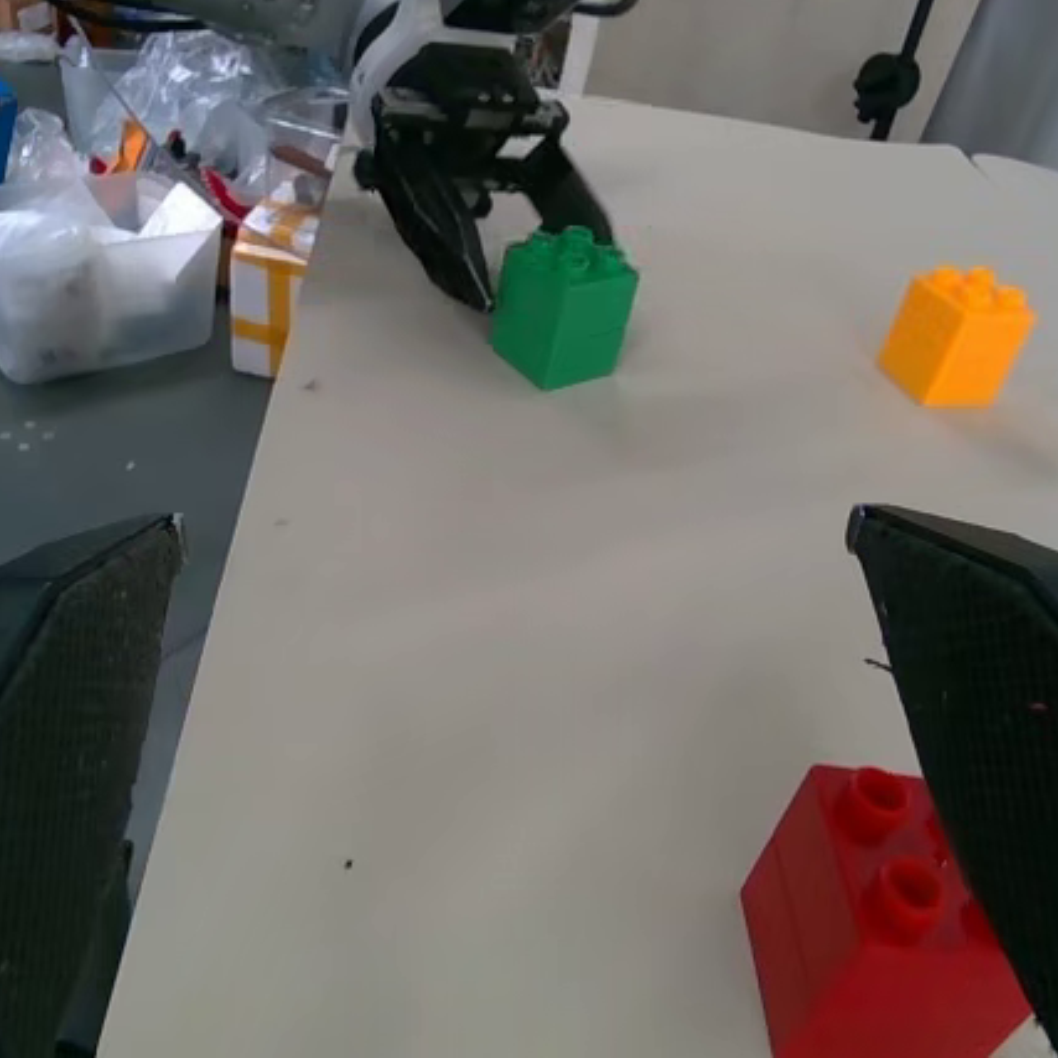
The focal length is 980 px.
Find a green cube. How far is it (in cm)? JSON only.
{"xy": [568, 288], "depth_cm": 29.5}
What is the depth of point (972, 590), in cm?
8.1
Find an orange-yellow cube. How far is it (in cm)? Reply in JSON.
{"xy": [957, 333], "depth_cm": 32.9}
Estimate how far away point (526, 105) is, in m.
0.34
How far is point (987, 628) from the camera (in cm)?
7.9
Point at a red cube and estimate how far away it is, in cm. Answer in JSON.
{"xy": [875, 952], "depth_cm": 13.2}
